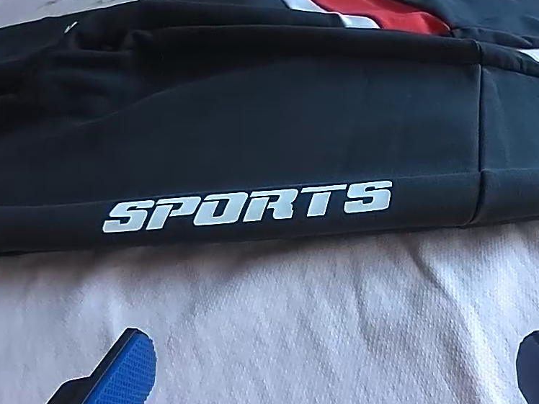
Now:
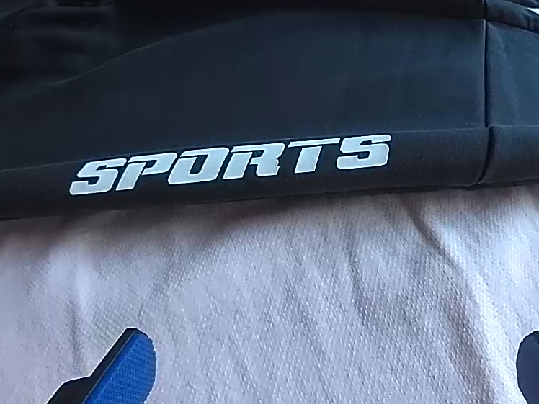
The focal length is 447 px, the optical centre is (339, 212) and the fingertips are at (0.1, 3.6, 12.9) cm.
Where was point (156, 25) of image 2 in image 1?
[173, 71]
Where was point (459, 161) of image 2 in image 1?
[453, 205]
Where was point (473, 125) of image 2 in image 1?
[468, 169]
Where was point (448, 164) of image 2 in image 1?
[443, 207]
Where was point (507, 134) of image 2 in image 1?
[497, 178]
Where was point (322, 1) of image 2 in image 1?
[327, 50]
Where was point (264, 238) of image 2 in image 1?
[280, 274]
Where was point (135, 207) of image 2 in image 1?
[162, 244]
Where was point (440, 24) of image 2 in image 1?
[438, 70]
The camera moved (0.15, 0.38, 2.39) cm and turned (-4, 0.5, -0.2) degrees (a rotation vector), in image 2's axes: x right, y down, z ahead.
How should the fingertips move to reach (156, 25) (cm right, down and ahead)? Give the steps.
In image 1: (173, 71)
Lens distortion: too large to triangulate
Depth by eye ~ 27.8 cm
Right of the camera ~ -13.0 cm
Down from the camera ~ -13.3 cm
From the fingertips = (right, down, depth) - fingertips = (-13.0, -13.3, 27.8) - (0.1, 3.6, 12.9) = (-13.1, -16.9, 14.9) cm
Between the fingers? no
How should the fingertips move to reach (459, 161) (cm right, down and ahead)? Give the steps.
In image 1: (453, 205)
Lens distortion: too large to triangulate
Depth by eye ~ 18.6 cm
Right of the camera = (x - centre x) * depth / focal length = (459 - 339) * 18.6 / 447 = 5.0 cm
Down from the camera = (y - centre y) * depth / focal length = (161 - 212) * 18.6 / 447 = -2.1 cm
From the fingertips = (right, down, depth) - fingertips = (5.0, -2.1, 18.6) - (0.1, 3.6, 12.9) = (4.9, -5.7, 5.7) cm
Between the fingers? no
